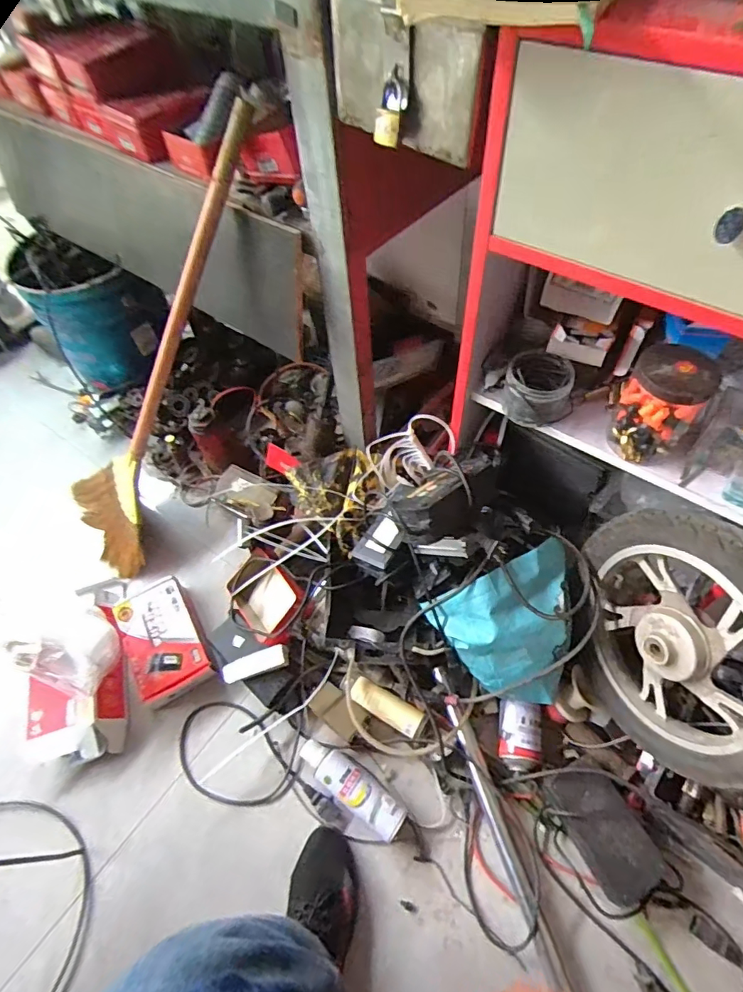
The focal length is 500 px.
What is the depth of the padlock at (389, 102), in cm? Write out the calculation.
Opposite edges: (400, 67), (381, 147)
Physical size: about 7.7 cm
Size in pixels = sqrt((400 - 381)^2 + (147 - 67)^2) = 82 px
Depth = focal length * physical size / size in pixels = 500 * 7.7 / 82 = 47.0 cm
